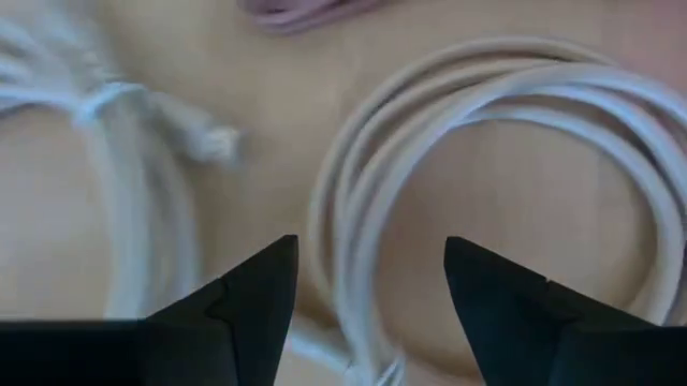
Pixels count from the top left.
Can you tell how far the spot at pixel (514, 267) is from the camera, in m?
0.082m.

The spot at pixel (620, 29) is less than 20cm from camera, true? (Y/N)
Y.

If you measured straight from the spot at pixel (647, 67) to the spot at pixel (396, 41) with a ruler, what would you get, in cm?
8.7cm.

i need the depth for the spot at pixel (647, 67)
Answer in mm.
119mm.

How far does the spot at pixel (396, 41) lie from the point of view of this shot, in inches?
4.8in.

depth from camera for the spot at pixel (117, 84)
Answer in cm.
11.6cm.

